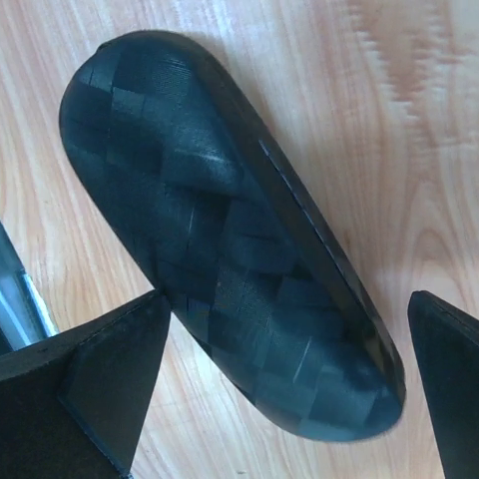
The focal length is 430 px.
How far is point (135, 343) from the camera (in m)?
0.116
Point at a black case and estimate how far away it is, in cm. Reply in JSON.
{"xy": [229, 230], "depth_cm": 12.8}
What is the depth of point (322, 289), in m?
0.132
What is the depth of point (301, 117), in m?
0.150
